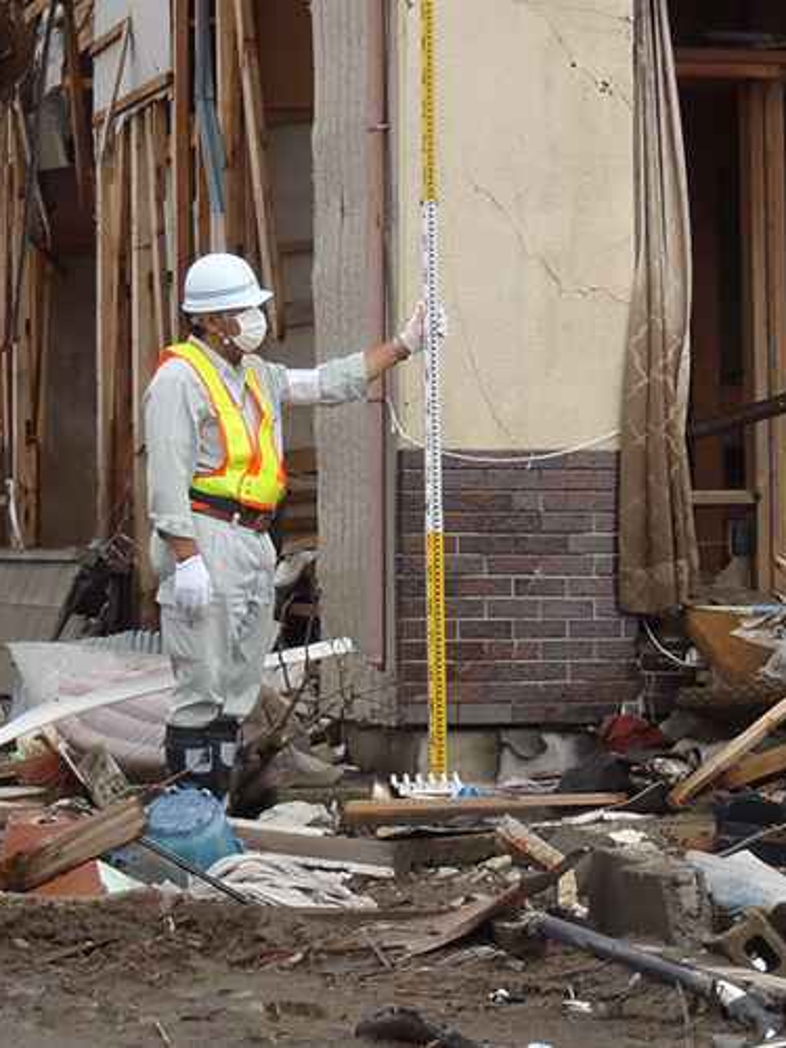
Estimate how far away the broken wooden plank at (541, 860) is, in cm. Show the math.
Edges: (500, 817), (585, 910)
Real span ≈ 38.8 cm
Span in the image = √((585 − 500)² + (910 − 817)²) = 126 px
Focal length ≈ 2570 px
Distance from the camera = focal length × real span ÷ span in the image = 2570 × 38.8 ÷ 126 = 791.4 cm
